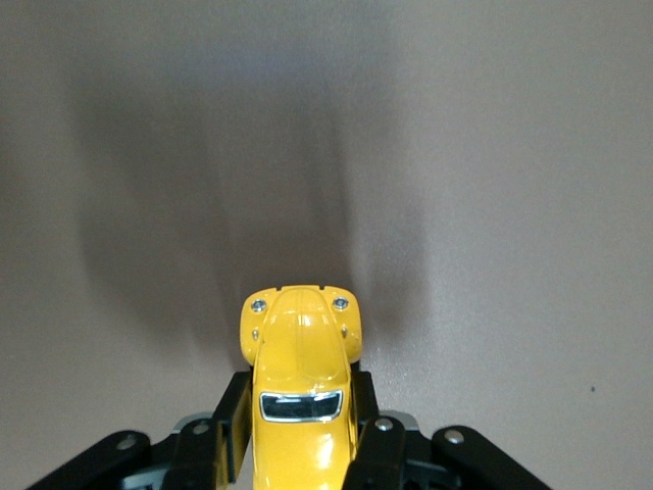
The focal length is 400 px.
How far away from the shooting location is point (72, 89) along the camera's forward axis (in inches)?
5.90

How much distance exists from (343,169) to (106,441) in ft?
0.384

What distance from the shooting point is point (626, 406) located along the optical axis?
0.171 metres

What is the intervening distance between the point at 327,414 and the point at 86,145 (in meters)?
0.136

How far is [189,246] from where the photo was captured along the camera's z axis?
0.159 metres

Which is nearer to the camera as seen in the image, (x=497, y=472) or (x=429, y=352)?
(x=497, y=472)

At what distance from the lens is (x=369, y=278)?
0.161 metres

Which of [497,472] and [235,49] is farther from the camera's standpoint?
[235,49]

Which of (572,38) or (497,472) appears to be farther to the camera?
(572,38)

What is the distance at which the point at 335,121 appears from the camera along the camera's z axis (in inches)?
6.00

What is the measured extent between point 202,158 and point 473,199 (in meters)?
0.108

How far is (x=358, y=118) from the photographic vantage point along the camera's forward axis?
6.00 inches

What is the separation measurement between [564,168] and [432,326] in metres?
0.082

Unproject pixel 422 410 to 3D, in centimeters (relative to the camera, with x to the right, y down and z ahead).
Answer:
(4.1, 7.1, 17.0)

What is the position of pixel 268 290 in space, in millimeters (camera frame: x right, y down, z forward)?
(-23, 17, 151)

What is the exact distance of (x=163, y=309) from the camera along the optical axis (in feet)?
0.534

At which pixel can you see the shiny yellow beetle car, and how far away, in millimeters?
[302, 387], 134 millimeters

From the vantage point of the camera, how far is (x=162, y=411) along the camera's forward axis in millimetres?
169
